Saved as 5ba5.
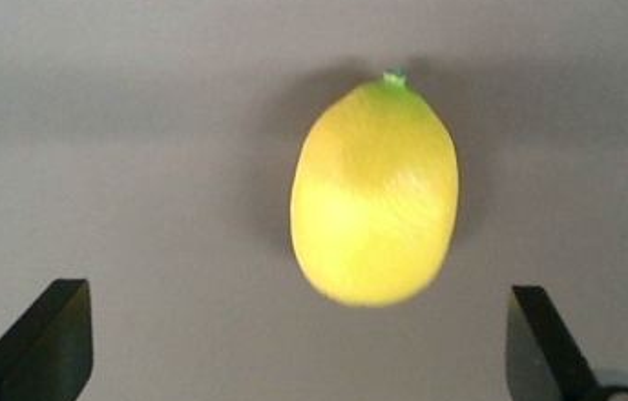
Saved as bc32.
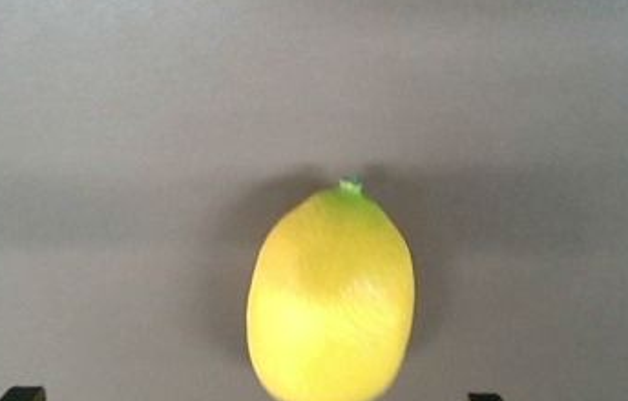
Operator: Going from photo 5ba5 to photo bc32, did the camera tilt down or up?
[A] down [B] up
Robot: B
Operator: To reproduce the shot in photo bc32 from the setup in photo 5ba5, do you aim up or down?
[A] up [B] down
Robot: A
